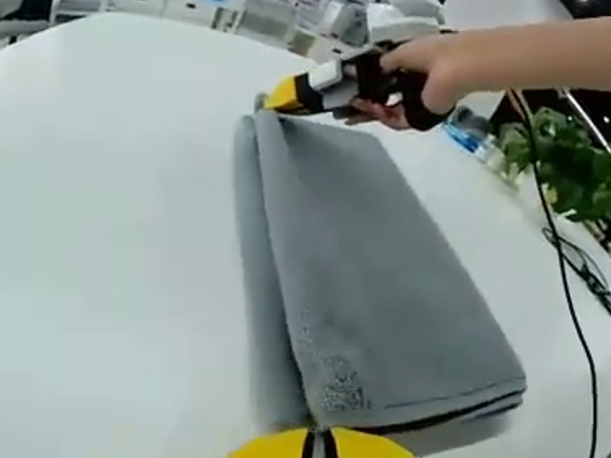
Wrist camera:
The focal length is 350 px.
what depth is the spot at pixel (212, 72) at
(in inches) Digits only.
19.9
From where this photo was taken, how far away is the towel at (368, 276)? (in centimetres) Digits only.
19.1
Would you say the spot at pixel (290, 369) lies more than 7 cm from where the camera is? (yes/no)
Yes
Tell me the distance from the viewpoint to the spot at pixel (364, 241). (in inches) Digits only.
9.0
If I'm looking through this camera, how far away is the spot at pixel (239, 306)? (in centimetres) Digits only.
17.6
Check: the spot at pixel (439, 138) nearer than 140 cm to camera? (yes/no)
Yes
